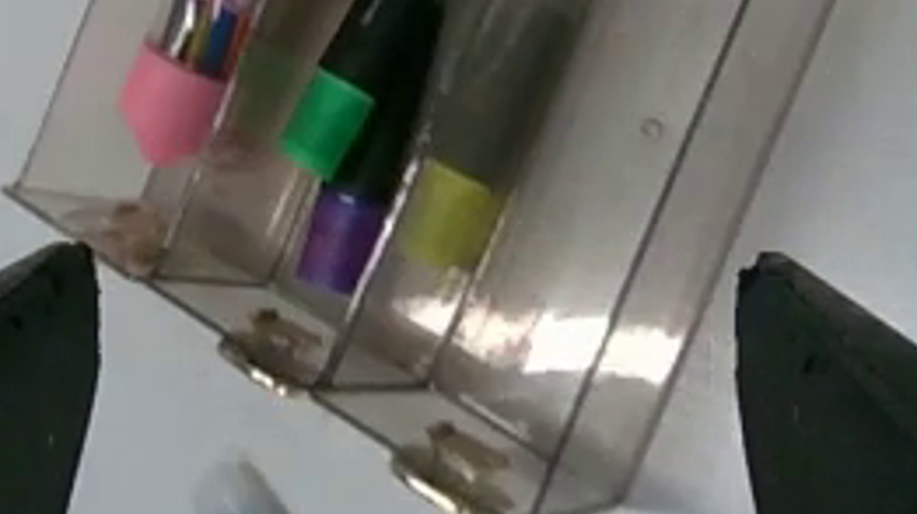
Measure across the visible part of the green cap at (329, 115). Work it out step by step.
Physical size ≈ 3.1 cm
Edge pixels: (302, 162), (349, 84)
Size in pixels = √((349 − 302)² + (162 − 84)²) = 91 px
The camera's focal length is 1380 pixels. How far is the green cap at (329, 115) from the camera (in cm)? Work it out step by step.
Depth = focal length × physical size / size in pixels = 1380 × 3.1 / 91 = 47.0 cm
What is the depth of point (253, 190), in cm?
51.5
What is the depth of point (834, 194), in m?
0.401
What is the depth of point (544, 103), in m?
0.452
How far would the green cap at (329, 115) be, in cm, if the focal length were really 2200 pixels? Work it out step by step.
Depth = focal length × physical size / size in pixels = 2200 × 3.1 / 91 = 74.9 cm
